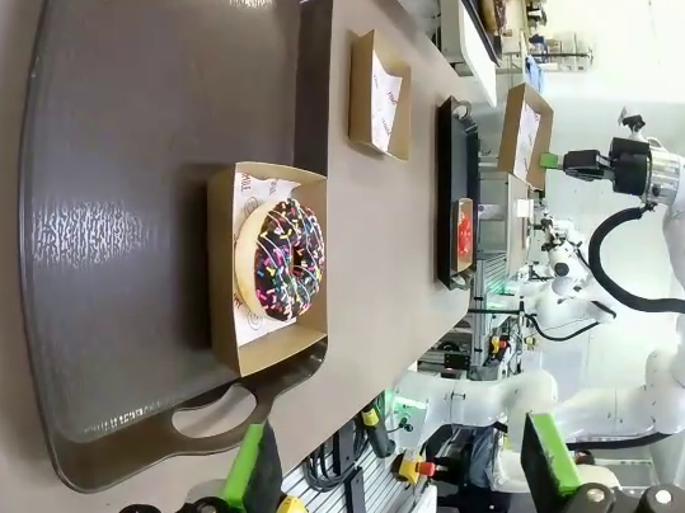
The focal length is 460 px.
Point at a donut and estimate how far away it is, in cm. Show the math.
Position in the image: (280, 246)
Edges: (280, 201), (280, 319)
Apparent span = 319 − 201 = 118 px
True span ≈ 8.9 cm
Distance = focal length × true span / apparent span = 460 × 8.9 / 118 = 34.7 cm
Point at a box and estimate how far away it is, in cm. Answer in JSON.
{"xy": [367, 45], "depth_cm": 49.3}
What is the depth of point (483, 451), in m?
2.894
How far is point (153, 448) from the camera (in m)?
0.240
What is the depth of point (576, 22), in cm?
401.1
